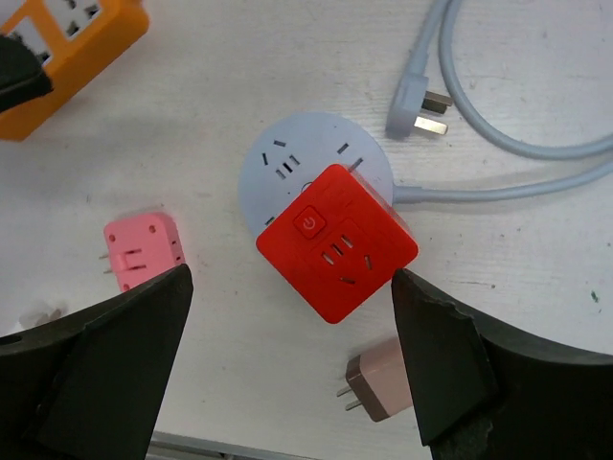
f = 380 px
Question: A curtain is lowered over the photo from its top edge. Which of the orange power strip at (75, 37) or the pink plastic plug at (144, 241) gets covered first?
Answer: the orange power strip

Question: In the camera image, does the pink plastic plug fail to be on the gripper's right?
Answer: yes

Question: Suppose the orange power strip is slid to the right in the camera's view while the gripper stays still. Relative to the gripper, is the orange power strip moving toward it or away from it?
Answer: toward it

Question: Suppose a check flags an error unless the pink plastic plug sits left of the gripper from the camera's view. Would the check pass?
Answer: yes

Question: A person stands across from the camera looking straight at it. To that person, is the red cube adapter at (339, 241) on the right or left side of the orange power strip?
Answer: left

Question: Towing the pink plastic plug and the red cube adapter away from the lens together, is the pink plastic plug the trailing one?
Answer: no

